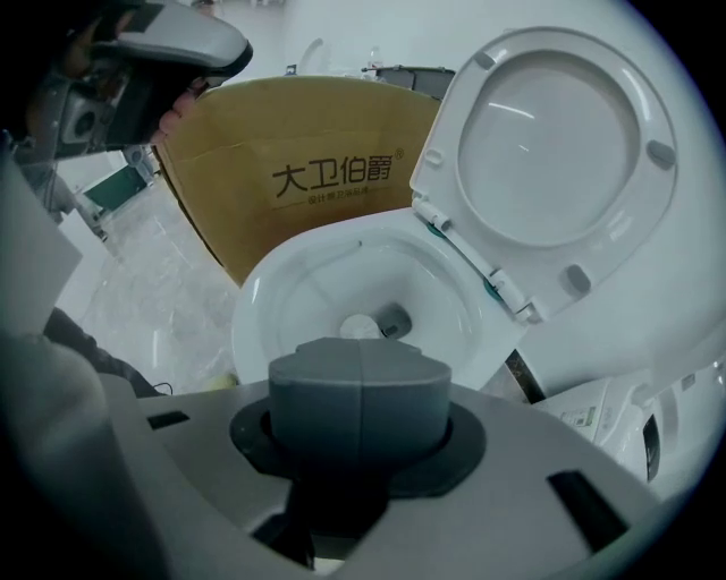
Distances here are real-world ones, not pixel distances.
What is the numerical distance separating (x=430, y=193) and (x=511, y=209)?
0.510ft

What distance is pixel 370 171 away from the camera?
17.47 inches

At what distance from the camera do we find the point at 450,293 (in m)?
0.32

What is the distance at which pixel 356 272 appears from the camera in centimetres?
36.2

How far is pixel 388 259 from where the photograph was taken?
383 mm

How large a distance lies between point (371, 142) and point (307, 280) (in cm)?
39.7

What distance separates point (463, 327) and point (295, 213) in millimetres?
490

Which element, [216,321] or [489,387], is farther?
[216,321]

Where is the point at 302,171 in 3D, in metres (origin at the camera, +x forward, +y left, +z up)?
(0.359, 0.150, 0.285)

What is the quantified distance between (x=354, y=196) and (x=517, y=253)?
44.8cm

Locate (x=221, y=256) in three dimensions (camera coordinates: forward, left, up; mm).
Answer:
(405, 406, 89)

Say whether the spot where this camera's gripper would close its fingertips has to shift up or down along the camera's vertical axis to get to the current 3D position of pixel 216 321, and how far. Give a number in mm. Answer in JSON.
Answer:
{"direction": "down", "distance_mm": 95}

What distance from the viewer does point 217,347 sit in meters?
0.56

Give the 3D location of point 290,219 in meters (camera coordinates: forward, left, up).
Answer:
(0.444, 0.205, 0.194)

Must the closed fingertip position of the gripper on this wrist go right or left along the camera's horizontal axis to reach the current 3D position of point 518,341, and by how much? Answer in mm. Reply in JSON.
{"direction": "right", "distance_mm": 262}

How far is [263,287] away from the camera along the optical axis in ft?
0.77

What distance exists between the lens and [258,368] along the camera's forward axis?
17.9cm

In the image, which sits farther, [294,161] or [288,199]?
[288,199]

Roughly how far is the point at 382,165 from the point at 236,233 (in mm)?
457

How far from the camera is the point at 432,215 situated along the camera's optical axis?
310mm

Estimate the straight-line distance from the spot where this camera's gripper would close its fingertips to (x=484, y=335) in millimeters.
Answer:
225

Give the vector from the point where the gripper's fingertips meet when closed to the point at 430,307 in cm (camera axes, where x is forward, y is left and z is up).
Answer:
(26.1, -15.6, 0.8)

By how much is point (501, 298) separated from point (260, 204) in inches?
21.95

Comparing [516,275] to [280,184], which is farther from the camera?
[280,184]

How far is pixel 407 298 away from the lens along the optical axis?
415 mm

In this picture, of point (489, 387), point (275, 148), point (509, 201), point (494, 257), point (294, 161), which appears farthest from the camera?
point (489, 387)

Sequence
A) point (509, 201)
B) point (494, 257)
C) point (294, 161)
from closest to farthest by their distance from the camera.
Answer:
1. point (509, 201)
2. point (494, 257)
3. point (294, 161)
